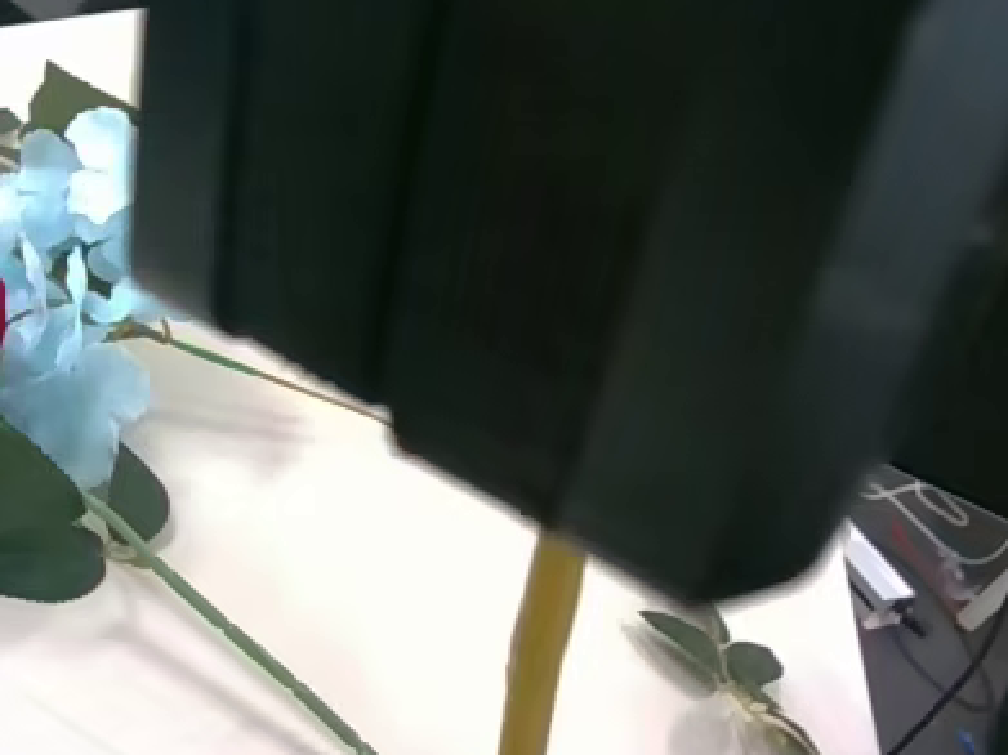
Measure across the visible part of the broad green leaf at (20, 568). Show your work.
Real size ~ 2.3 cm
Endpoints: (20, 534), (20, 599)
Apparent size = 599 - 534 = 65 px
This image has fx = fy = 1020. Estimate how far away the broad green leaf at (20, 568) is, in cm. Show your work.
Depth = focal length * real size / apparent size = 1020 * 2.3 / 65 = 36.1 cm
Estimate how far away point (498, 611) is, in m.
0.497
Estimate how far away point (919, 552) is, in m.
2.922
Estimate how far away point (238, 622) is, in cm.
40.5
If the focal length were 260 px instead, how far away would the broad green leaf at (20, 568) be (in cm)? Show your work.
Depth = focal length * real size / apparent size = 260 * 2.3 / 65 = 9.2 cm
